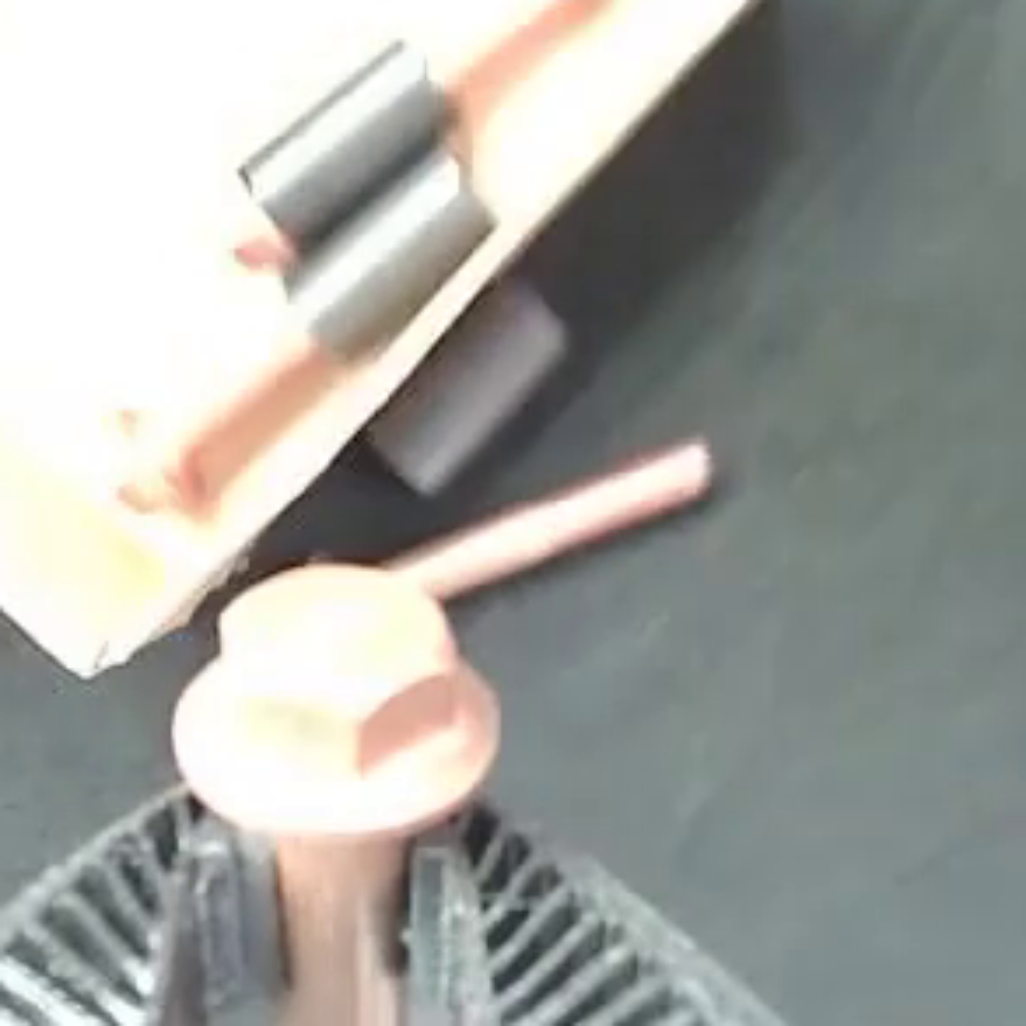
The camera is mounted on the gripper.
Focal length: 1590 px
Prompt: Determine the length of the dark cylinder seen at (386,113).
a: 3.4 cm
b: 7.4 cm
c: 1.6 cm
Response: a: 3.4 cm

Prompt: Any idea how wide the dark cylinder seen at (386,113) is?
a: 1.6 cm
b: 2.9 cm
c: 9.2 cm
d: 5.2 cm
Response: a: 1.6 cm

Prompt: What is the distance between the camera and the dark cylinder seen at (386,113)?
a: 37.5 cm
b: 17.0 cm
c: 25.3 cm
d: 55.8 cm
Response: c: 25.3 cm

